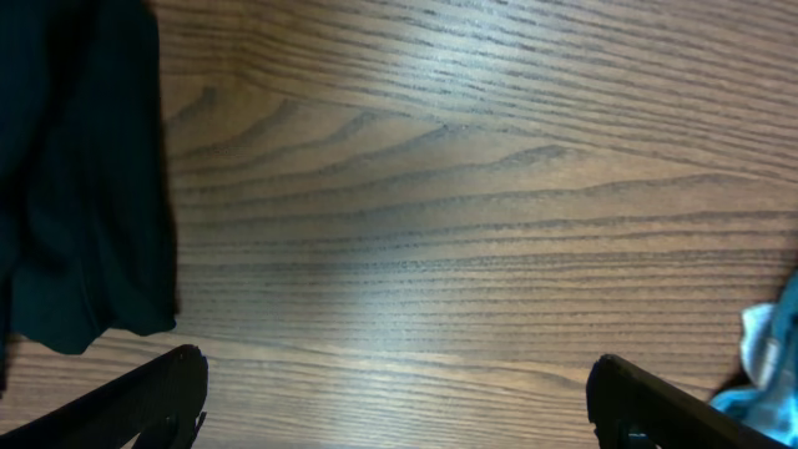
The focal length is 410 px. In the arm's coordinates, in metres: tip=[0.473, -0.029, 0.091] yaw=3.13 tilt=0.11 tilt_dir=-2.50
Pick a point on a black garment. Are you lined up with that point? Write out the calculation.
Black garment: at (87, 242)
Where the gripper would land: (380, 221)
Offset right in the image ≈ -0.111 m
Offset up in the image ≈ 0.003 m
Image right, in the arm's axes = (cos(yaw), sin(yaw)) = (cos(3.13), sin(3.13)) = (-1.000, 0.012)
Image up, in the arm's axes = (-sin(yaw), cos(yaw)) = (-0.012, -1.000)
Move = offset right · image right + offset up · image up = -0.111 · (-1.000, 0.012) + 0.003 · (-0.012, -1.000) = (0.111, -0.004) m
Goal = tip + move = (0.473, -0.029) + (0.111, -0.004) = (0.584, -0.033) m
Length of the move = √(0.111² + (-0.004)²) = 0.111 m
Lined up (within 0.02 m)? 0.111 ≥ 0.02, so no
